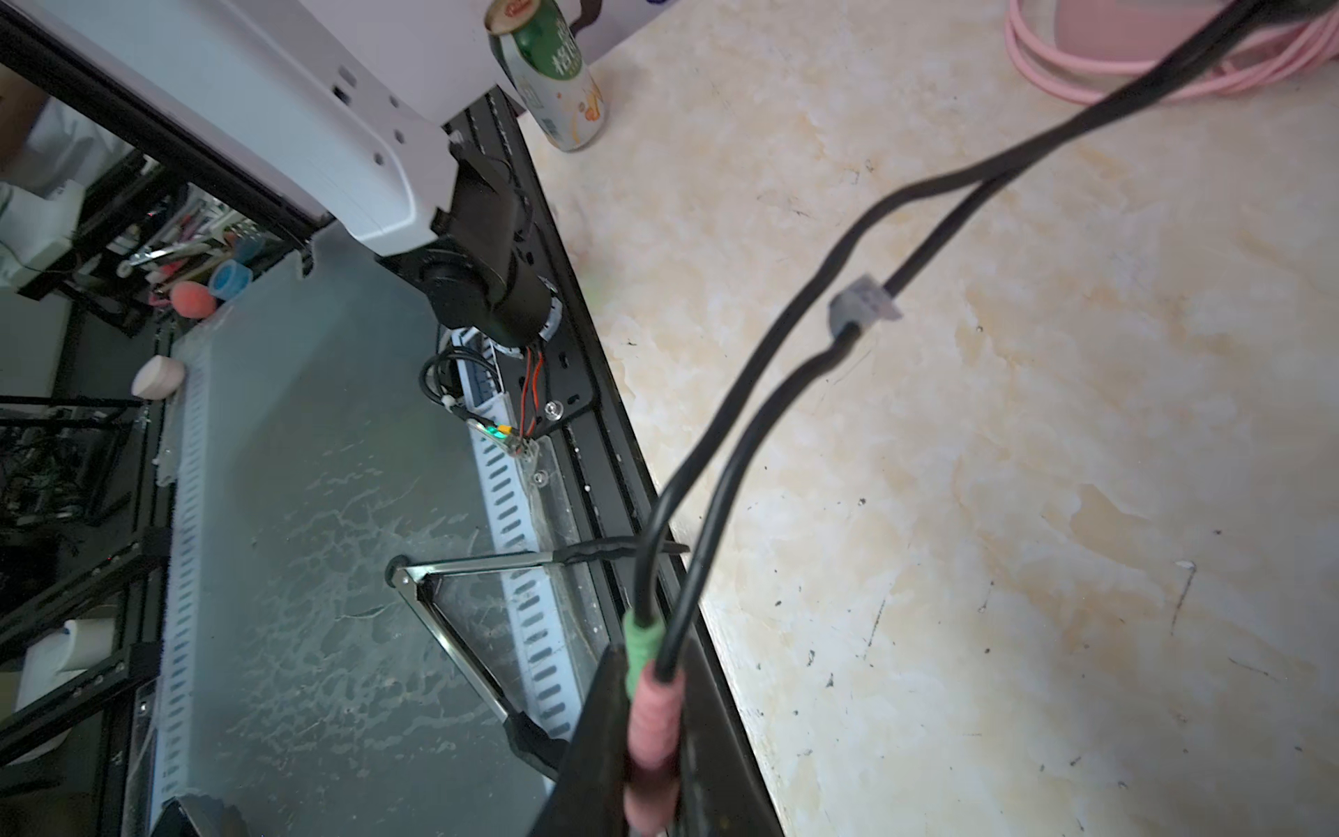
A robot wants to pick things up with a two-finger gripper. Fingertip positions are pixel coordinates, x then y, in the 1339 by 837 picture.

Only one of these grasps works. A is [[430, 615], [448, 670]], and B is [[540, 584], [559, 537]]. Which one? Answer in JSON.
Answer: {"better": "B", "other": "finger_hits_object"}

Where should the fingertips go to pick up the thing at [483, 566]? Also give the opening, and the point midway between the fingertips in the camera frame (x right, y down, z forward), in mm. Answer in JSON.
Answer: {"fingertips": [[506, 536], [517, 591]], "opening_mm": 39, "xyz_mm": [-102, 115, 347]}

